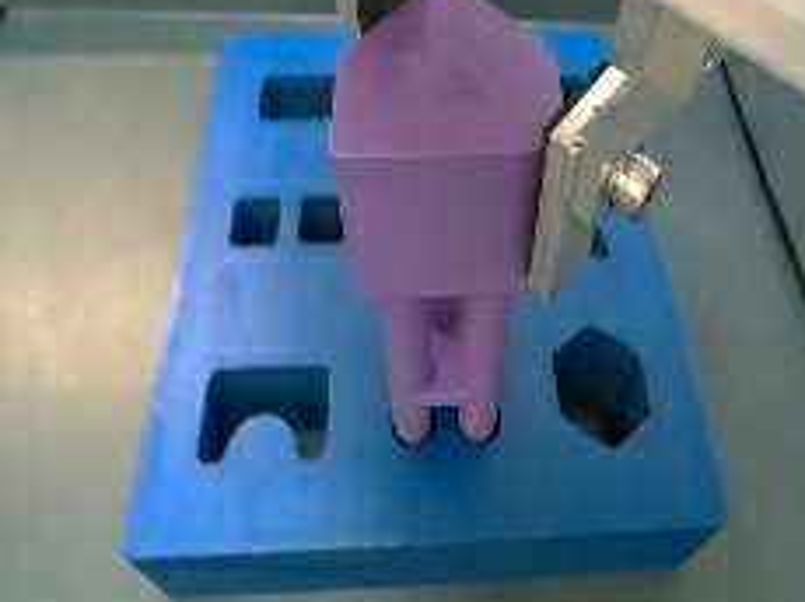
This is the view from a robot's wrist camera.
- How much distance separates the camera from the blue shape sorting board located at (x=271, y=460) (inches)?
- Around 8.3 inches.
